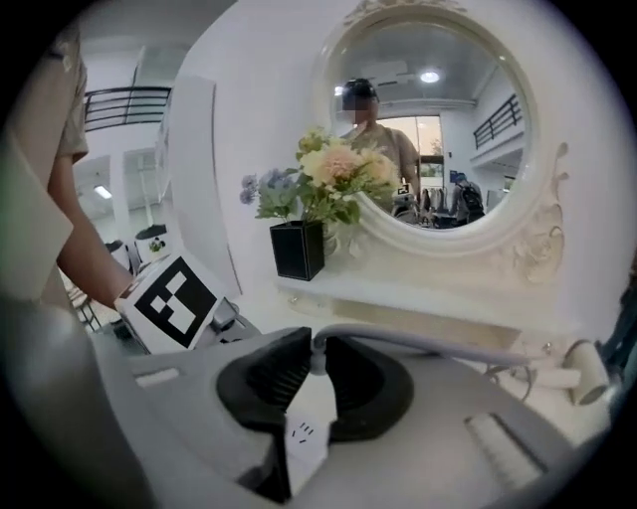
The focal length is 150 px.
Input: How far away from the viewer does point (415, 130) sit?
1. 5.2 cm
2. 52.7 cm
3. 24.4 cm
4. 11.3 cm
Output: 3.
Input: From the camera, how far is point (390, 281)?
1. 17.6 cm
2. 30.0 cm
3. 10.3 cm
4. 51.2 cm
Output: 2.
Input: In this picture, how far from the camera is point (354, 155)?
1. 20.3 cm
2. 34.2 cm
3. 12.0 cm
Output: 1.
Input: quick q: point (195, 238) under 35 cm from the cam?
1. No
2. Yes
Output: 1.
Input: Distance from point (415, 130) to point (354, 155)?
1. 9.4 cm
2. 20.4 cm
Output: 2.
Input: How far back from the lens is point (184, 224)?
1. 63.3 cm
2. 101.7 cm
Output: 1.
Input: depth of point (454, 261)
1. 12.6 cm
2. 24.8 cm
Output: 2.
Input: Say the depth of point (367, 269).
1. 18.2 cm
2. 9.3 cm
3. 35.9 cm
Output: 3.
